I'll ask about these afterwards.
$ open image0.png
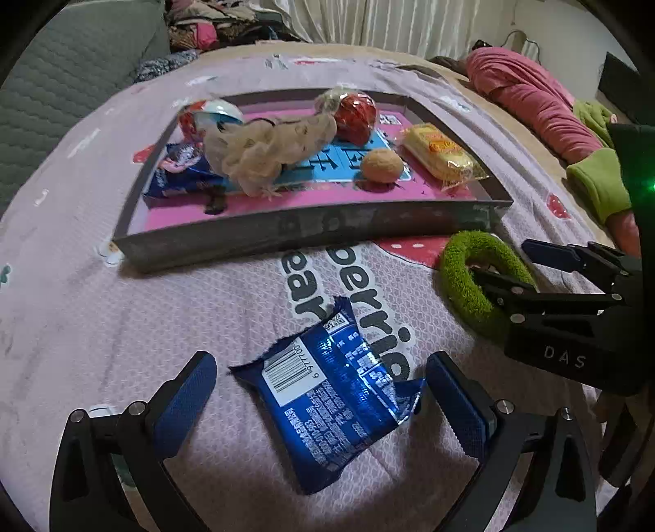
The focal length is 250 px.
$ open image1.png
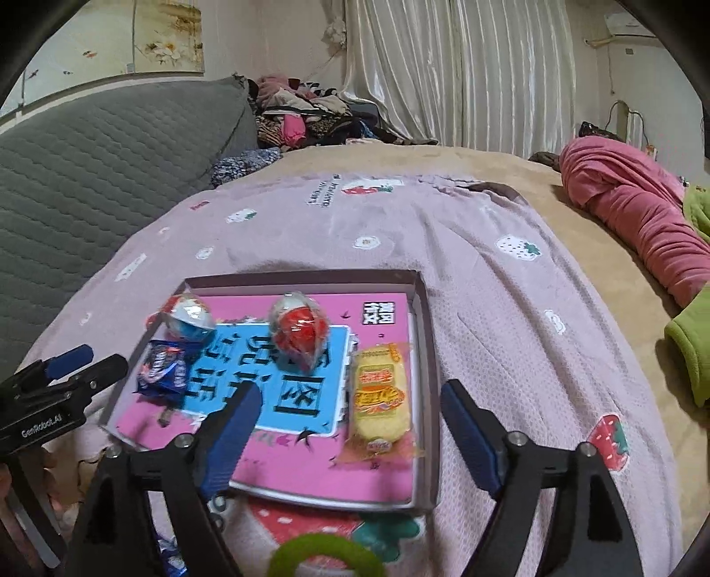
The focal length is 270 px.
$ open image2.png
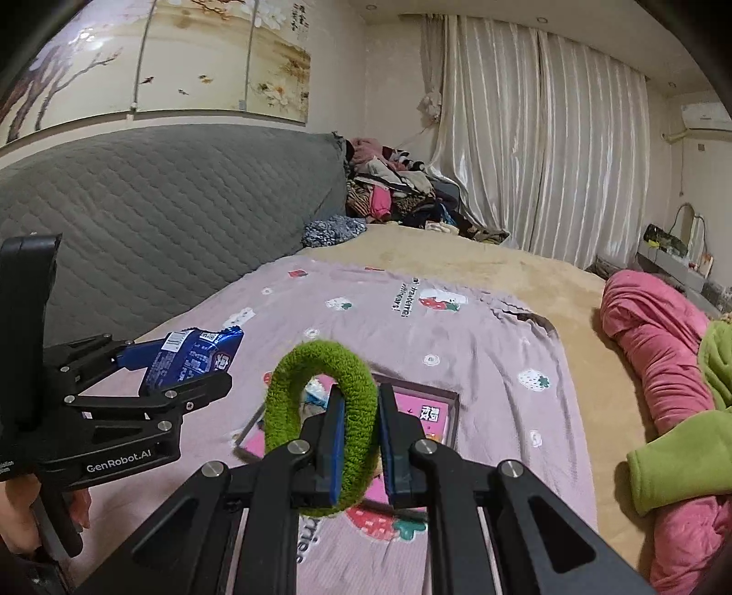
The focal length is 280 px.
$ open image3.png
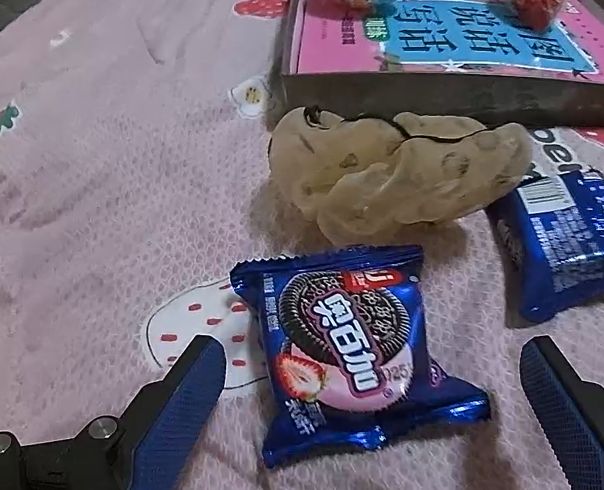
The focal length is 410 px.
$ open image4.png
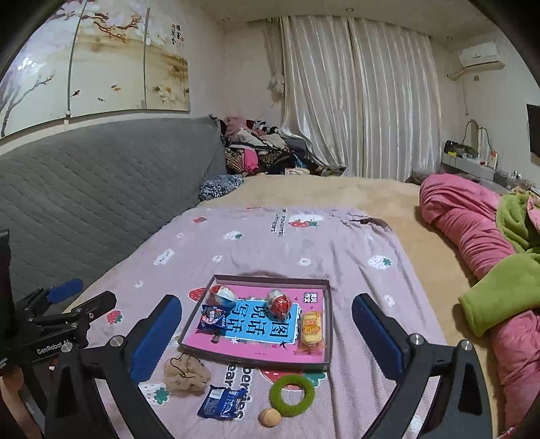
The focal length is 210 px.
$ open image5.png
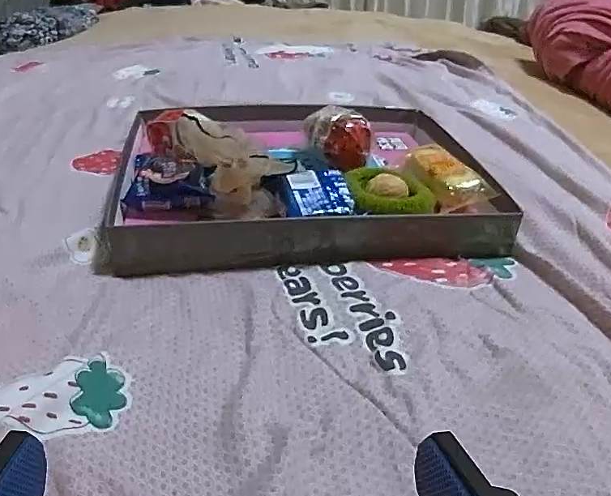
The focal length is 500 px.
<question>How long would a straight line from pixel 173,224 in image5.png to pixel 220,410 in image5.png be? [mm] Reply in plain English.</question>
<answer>roughly 136 mm</answer>
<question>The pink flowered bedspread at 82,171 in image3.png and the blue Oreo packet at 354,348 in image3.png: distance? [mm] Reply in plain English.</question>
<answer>Best guess: 177 mm.</answer>
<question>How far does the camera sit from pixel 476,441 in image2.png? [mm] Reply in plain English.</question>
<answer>About 397 mm from the camera.</answer>
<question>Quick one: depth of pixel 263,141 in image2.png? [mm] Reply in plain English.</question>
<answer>Looks like 1003 mm.</answer>
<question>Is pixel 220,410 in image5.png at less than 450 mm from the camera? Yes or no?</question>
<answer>yes</answer>
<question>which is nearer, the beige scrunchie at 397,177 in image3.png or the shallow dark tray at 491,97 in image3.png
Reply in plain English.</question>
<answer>The beige scrunchie is the nearer one.</answer>
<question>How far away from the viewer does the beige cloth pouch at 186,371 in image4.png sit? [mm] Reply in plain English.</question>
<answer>I'd say 284 mm.</answer>
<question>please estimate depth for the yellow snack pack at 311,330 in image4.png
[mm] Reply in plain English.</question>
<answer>367 mm or so.</answer>
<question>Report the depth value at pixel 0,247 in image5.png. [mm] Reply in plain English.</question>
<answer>309 mm.</answer>
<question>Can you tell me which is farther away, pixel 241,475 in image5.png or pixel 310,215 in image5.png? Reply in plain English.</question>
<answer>Pixel 310,215 in image5.png is more distant.</answer>
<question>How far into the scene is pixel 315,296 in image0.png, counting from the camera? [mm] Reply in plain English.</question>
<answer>142 mm, roughly.</answer>
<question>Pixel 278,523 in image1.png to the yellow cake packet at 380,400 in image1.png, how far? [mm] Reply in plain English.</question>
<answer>Estimated: 116 mm.</answer>
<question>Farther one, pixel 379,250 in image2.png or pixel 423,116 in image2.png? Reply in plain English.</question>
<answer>Pixel 423,116 in image2.png is more distant.</answer>
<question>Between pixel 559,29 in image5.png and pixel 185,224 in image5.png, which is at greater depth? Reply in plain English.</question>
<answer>Pixel 559,29 in image5.png is further.</answer>
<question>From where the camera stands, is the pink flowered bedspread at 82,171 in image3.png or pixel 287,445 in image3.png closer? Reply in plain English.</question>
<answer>Pixel 287,445 in image3.png sits closer.</answer>
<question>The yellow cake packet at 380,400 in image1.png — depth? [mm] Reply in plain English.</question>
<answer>176 mm or so.</answer>
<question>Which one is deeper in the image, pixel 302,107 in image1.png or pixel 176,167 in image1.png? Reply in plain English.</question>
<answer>Pixel 302,107 in image1.png sits farther back.</answer>
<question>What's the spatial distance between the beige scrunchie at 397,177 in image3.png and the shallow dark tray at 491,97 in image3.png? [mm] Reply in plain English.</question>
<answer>About 120 mm apart.</answer>
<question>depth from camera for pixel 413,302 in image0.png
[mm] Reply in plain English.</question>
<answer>The depth is 139 mm.</answer>
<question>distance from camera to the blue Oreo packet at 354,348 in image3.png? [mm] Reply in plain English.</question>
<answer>The blue Oreo packet at 354,348 in image3.png sits about 121 mm away.</answer>
